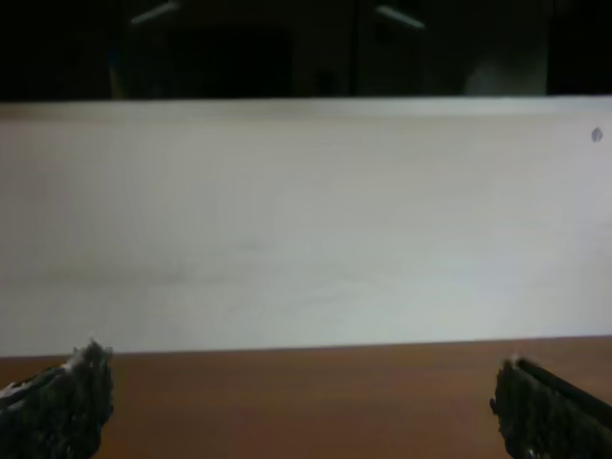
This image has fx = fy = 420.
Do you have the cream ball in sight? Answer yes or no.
no
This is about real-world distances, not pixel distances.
If I drew a straight line from the point at (75, 199) to the point at (515, 69), how long would it be?
27in
